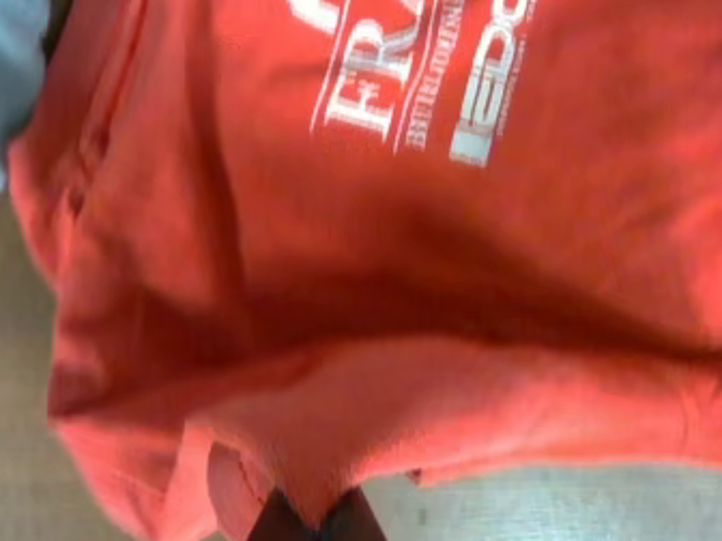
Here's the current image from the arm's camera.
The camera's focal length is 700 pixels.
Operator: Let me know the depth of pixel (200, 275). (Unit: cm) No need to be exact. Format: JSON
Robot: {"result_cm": 23}
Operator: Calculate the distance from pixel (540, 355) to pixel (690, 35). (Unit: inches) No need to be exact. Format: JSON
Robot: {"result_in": 5}
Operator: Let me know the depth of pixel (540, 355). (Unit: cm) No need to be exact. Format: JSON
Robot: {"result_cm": 25}
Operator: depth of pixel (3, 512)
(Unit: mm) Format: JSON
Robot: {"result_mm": 236}
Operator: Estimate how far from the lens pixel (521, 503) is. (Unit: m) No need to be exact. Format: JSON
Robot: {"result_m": 0.28}
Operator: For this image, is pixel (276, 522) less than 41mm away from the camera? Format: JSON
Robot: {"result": false}
